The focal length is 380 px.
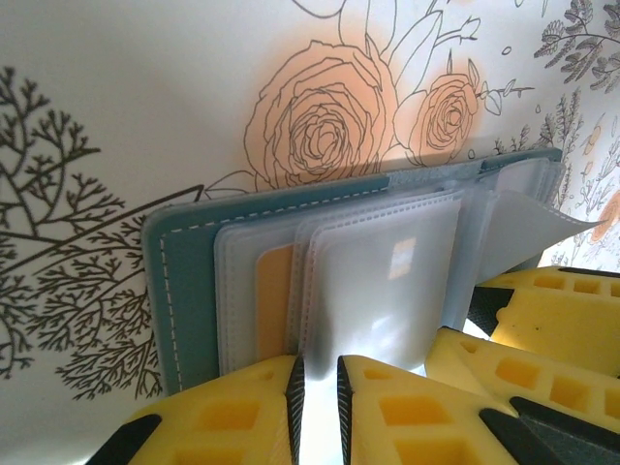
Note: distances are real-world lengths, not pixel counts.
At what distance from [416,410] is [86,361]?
2.43 inches

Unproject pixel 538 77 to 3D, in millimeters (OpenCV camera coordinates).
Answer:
(74, -51, 123)

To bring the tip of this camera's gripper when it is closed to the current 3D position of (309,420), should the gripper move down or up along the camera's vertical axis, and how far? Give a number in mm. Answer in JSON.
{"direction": "down", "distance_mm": 19}

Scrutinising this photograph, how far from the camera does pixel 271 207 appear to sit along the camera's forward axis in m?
0.077

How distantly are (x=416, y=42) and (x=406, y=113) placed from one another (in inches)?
0.63

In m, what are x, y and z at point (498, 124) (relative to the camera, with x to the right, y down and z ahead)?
(0.059, -0.035, 0.120)

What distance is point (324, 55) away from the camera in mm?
72

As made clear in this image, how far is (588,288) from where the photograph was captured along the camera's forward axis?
5.47 inches

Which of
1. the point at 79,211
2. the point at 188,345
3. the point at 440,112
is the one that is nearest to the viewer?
the point at 79,211

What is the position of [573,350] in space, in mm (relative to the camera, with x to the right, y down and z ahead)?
(94, 43, 136)

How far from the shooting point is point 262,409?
65 mm

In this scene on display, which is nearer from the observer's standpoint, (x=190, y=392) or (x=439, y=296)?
(x=190, y=392)

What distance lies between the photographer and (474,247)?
0.387 feet

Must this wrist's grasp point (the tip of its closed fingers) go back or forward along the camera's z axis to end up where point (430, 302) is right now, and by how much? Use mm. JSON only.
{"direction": "forward", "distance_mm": 22}

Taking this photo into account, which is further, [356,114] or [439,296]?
[439,296]

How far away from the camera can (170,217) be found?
0.215 feet

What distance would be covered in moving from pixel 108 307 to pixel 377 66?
72 millimetres

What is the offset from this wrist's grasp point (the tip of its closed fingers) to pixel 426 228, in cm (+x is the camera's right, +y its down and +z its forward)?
(2.8, -3.6, 0.7)

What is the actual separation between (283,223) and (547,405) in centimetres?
7.7

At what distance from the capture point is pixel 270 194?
0.076 m

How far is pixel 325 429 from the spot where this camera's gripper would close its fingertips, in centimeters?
3.1

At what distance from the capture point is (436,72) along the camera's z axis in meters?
0.093

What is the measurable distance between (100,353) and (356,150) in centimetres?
6.7

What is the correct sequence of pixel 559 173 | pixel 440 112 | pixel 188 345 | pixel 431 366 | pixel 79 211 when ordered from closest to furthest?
1. pixel 79 211
2. pixel 188 345
3. pixel 440 112
4. pixel 431 366
5. pixel 559 173

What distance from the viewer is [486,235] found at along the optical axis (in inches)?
4.88

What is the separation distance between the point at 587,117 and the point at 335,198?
142 mm
